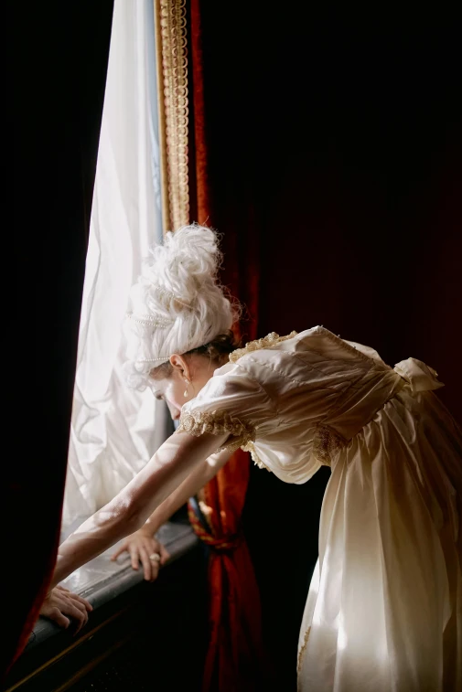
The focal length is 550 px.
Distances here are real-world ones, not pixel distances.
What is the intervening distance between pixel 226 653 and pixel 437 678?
707 mm

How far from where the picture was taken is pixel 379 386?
3.89 ft

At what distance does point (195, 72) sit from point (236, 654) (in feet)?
5.32

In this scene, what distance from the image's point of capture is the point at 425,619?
41.0 inches

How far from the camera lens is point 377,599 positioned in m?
1.08

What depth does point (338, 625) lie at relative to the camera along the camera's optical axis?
3.62 ft

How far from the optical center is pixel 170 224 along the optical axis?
1520 mm

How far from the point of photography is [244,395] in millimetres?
1044

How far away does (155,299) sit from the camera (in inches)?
49.4

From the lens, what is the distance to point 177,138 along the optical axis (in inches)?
58.9

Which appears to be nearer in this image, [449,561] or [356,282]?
[449,561]

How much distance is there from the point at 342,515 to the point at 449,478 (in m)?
0.24

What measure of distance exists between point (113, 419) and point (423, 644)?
0.90 m

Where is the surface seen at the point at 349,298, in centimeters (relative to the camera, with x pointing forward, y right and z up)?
(205, 44, 18)

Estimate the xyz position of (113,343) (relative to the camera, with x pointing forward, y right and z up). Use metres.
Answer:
(1.46, -0.31, 0.01)

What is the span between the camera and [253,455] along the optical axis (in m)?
1.36

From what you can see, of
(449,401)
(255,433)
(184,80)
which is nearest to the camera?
(255,433)

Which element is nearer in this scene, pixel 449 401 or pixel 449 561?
pixel 449 561

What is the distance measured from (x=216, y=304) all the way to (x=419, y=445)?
1.77 feet

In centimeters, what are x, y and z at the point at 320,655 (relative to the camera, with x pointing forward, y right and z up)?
(111, 18, -63)

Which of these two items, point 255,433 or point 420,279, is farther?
point 420,279

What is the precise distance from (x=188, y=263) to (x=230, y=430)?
44cm

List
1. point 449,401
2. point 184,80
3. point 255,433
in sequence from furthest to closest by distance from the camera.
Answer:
point 449,401 → point 184,80 → point 255,433
